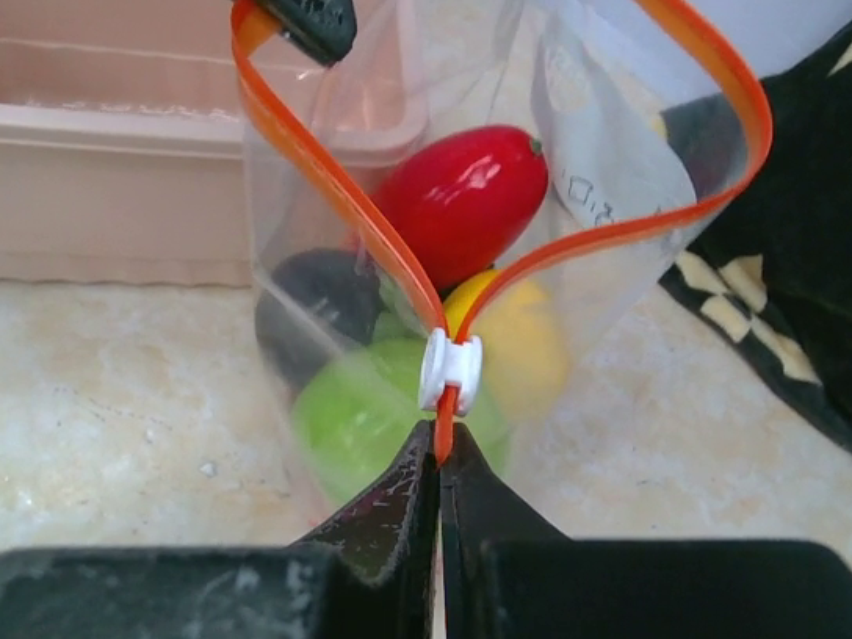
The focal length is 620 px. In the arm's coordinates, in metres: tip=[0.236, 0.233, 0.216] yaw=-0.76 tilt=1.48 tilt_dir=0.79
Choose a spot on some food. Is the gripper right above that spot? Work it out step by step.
Food: at (459, 199)
Going straight down, the gripper lands at: (441, 433)
Offset right in the picture ~ 0.015 m
Offset up in the picture ~ 0.126 m
Picture right, in the arm's axes = (cos(yaw), sin(yaw)) = (cos(-0.76), sin(-0.76)) = (0.725, -0.689)
Picture up, in the arm's axes = (-sin(yaw), cos(yaw)) = (0.689, 0.725)
Move = offset right * picture right + offset up * picture up = 0.015 * (0.725, -0.689) + 0.126 * (0.689, 0.725) = (0.098, 0.081) m
Target = tip + move = (0.236, 0.233) + (0.098, 0.081) = (0.334, 0.314) m
Distance to move = sqrt(0.098**2 + 0.081**2) = 0.127 m
Lined up (within 0.02 m)? 0.127 >= 0.02, so no
